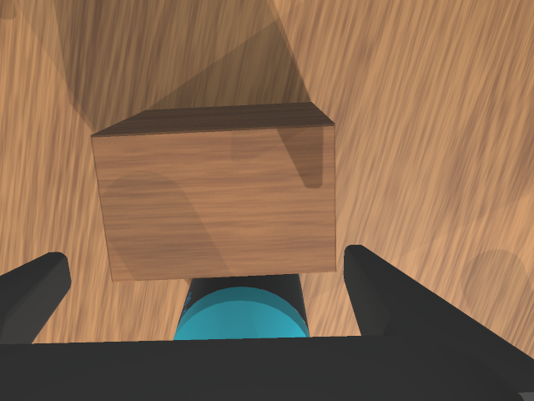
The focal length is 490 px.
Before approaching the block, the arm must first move 0.1 inches right and 0.5 inches up.
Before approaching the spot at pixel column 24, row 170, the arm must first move 3.9 inches left and 0.0 inches up.
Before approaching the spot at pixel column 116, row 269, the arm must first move 1.3 inches left and 0.5 inches down.
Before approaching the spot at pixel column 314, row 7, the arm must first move 1.5 inches right and 2.9 inches up.
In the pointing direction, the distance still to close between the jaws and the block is 1.1 inches.
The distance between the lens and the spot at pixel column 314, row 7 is 8.6 inches.
